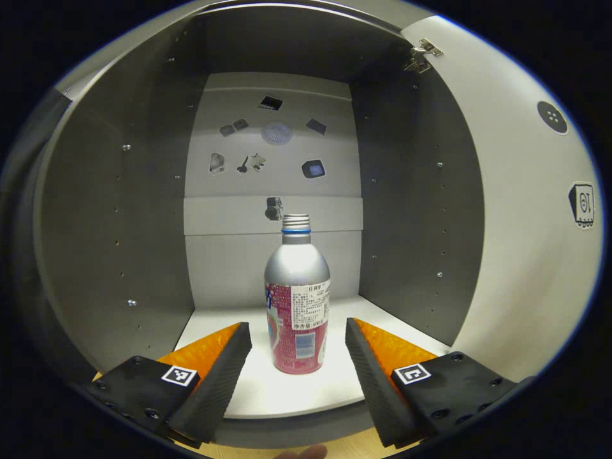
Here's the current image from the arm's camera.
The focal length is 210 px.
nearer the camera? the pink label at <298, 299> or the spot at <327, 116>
the pink label at <298, 299>

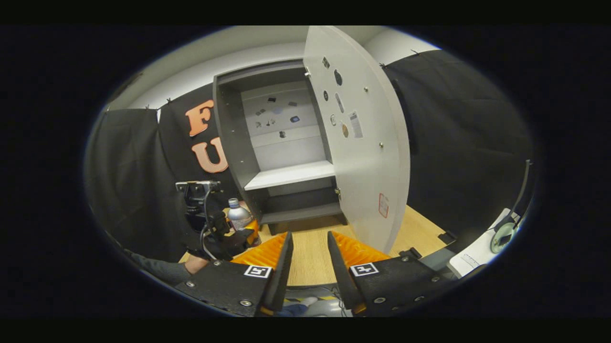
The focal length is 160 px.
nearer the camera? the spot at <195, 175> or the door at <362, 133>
the door at <362, 133>

